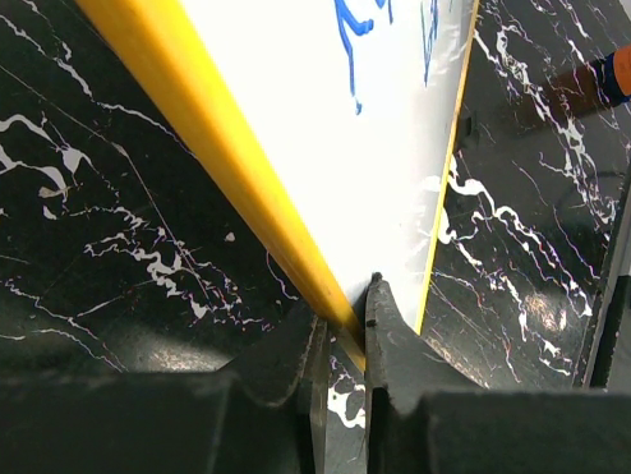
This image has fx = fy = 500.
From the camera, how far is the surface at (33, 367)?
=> The depth of the surface at (33, 367) is 19.0 centimeters.
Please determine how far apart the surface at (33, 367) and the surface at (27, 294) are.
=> The straight-line distance between the surface at (33, 367) and the surface at (27, 294) is 2.7 centimeters.
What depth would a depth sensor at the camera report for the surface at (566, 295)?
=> Along the camera's viewing axis, the surface at (566, 295) is 39.4 centimeters out.
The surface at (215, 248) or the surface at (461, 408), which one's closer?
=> For the surface at (461, 408) versus the surface at (215, 248), closer to the camera is the surface at (461, 408).
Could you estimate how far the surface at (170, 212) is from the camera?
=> In this image, the depth of the surface at (170, 212) is roughly 22.6 centimeters.
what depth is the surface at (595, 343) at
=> The estimated depth of the surface at (595, 343) from the camera is 40.9 centimeters.
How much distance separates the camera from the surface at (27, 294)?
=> The camera sees the surface at (27, 294) at a depth of 19.2 centimeters.
